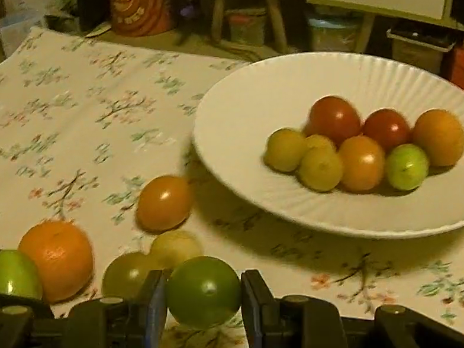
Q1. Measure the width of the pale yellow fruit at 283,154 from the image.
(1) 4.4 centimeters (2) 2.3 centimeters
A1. (2) 2.3 centimeters

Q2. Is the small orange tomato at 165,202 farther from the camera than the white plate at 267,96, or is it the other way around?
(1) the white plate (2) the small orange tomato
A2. (1) the white plate

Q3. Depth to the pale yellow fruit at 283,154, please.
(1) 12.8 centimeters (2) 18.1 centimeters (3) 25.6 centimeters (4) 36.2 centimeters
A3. (3) 25.6 centimeters

